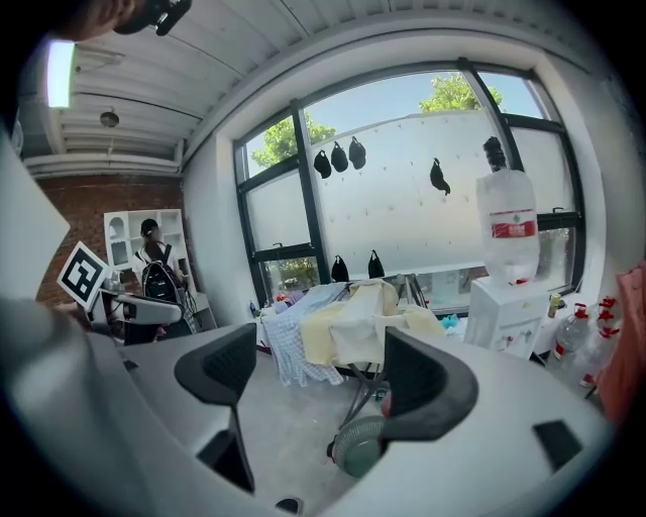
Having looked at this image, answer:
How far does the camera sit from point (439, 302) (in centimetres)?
104.9

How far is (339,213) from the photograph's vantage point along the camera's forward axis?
4.119 ft

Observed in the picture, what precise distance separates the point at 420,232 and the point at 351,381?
1.286 meters

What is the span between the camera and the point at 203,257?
1.785 m

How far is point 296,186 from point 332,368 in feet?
4.560

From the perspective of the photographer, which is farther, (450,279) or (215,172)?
(215,172)

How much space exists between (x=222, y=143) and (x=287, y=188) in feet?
3.578

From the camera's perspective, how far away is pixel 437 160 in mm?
849

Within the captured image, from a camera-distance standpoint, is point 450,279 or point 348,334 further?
point 450,279

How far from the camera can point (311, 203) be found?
1.245 meters

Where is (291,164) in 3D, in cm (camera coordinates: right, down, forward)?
(-26.3, -84.0, 127.4)

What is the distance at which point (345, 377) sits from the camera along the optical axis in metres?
1.070

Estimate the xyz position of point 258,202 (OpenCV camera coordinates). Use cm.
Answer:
(-67.4, -58.4, 157.7)

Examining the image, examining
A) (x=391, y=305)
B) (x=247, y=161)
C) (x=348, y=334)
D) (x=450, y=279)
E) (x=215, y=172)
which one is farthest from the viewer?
(x=247, y=161)

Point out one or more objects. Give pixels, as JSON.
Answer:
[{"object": "basket", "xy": [355, 445]}, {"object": "backpack", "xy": [156, 274]}]

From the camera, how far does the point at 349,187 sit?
46.22 inches

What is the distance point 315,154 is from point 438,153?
1.008 metres

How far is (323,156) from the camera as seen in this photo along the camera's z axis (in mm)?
1194
